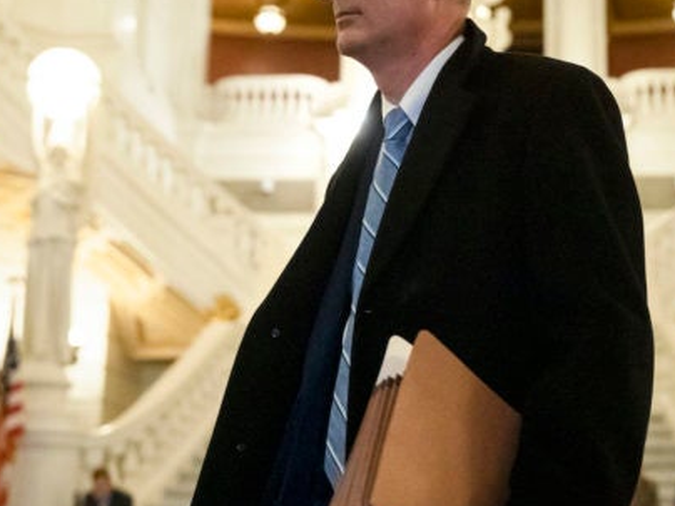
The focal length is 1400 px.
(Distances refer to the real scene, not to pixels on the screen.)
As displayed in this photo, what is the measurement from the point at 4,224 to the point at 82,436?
536 cm

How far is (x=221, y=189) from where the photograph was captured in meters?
14.5

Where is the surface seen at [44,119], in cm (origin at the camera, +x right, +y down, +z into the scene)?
(-197, -90, 941)

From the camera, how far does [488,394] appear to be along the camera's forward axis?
1.46m

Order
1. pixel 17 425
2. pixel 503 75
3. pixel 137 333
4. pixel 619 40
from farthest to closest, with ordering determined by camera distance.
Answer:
pixel 619 40 > pixel 137 333 > pixel 17 425 > pixel 503 75

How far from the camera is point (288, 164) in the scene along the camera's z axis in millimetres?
18137

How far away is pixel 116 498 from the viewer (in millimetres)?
9707

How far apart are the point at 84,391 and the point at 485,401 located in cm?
1424

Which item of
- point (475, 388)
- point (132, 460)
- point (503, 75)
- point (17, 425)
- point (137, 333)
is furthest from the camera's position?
point (137, 333)

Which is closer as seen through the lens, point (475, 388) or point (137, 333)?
point (475, 388)

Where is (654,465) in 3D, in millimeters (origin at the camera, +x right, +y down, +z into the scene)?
(2667, 1787, 11764)

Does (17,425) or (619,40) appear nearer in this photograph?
(17,425)

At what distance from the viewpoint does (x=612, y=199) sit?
5.30ft

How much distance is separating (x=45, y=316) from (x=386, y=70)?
7.58m

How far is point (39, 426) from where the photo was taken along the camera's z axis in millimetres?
9191

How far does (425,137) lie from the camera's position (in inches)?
67.6

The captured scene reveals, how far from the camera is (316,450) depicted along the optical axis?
5.68 feet

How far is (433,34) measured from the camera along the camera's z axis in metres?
1.88

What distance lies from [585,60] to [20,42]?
7.85 metres

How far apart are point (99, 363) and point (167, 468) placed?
11.9ft

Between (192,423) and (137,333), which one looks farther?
(137,333)

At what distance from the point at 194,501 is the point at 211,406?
10869 mm

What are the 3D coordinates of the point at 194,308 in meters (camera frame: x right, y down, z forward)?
(-1.46, 0.56, 14.41)
